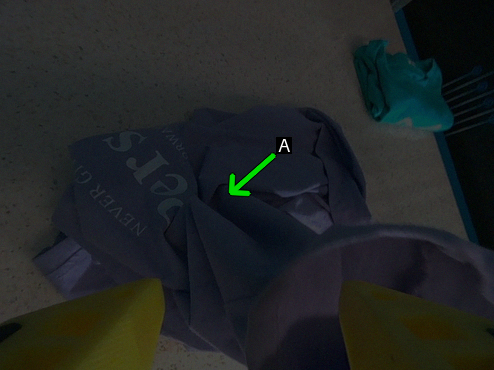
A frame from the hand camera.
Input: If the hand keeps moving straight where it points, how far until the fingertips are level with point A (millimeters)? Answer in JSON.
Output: {"answer_mm": 170}
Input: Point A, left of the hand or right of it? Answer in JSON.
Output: {"answer": "left"}
